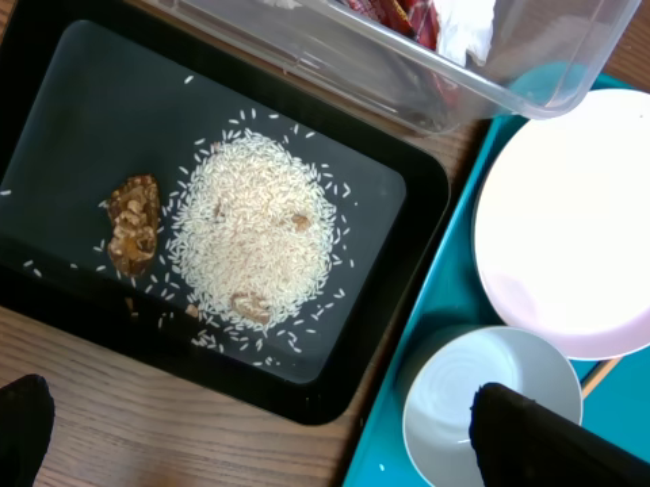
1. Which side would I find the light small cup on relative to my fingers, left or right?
right
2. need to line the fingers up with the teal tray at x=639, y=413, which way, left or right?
right
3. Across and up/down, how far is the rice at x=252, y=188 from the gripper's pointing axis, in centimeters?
0.7 to the left and 2.3 down
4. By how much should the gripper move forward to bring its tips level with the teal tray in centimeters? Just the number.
17.9
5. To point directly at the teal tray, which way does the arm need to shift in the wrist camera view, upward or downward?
down
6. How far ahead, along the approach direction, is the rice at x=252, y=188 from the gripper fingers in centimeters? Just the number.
20.6
